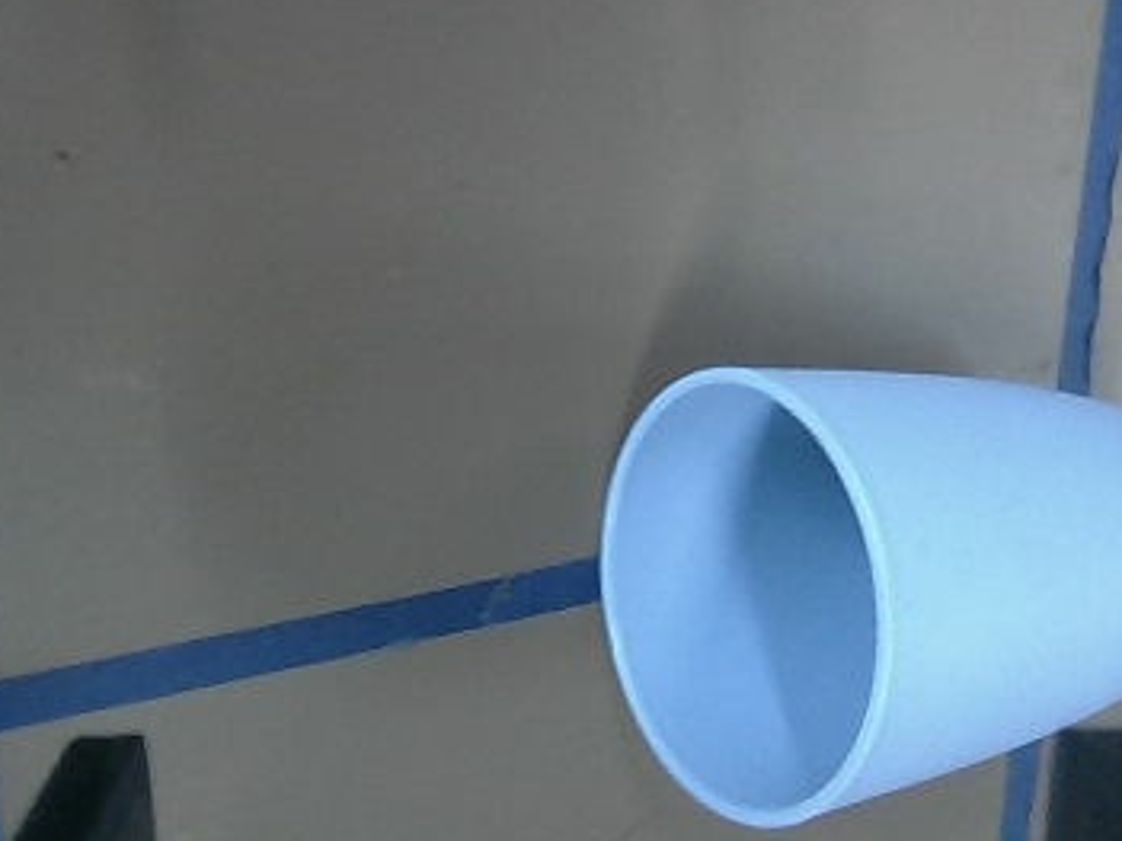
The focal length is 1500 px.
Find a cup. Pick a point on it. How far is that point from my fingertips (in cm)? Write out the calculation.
Where the fingertips would meet: at (597, 773), depth ≈ 15.9 cm
Cup: at (823, 647), depth ≈ 28.9 cm
Forward = object depth − fingertip depth = 28.9 − 15.9 = 13.0 cm
Right of the fingertips ≈ 5.3 cm
Down from the fingertips ≈ 0.7 cm
Straight-line distance = √(forward² + right² + down²) = √(13.0² + 5.3² + 0.7²) = 14.1 cm
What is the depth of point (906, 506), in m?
0.236
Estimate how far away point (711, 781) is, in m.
0.264
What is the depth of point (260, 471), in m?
0.260
